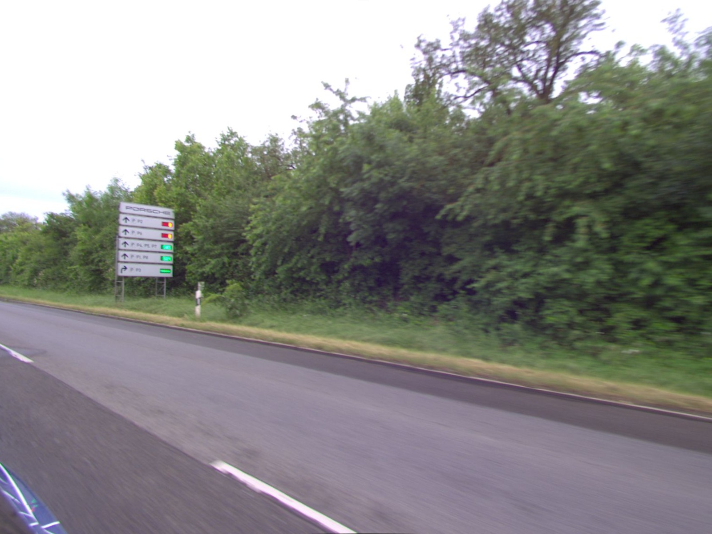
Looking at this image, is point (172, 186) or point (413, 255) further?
point (172, 186)

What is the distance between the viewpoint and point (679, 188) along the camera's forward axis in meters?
8.59

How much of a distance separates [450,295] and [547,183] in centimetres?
548

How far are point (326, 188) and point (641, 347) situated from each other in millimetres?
10610

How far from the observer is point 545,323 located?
9.80m

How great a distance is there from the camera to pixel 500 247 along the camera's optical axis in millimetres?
10574

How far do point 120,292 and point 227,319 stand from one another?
538 inches

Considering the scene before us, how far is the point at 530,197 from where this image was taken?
33.9 ft

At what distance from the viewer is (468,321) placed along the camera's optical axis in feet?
35.2

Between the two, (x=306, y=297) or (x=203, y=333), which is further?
(x=306, y=297)

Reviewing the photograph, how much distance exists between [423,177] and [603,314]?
227 inches

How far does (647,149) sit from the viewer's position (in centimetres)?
941

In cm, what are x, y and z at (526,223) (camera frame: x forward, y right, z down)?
(1097, 426, -106)

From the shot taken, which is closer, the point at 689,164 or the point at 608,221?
the point at 689,164

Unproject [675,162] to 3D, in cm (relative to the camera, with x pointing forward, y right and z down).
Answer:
(808, 591, -188)

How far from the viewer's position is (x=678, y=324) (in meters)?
8.28

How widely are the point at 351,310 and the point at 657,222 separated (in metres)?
8.90

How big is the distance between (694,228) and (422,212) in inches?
282

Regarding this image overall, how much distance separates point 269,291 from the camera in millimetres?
17496

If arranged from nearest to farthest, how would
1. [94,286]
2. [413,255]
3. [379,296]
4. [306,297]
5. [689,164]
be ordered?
[689,164] → [413,255] → [379,296] → [306,297] → [94,286]

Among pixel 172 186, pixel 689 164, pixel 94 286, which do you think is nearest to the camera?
pixel 689 164

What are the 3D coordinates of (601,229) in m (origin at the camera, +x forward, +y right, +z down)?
(8.21, 4.61, -0.68)

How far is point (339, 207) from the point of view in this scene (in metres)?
15.8
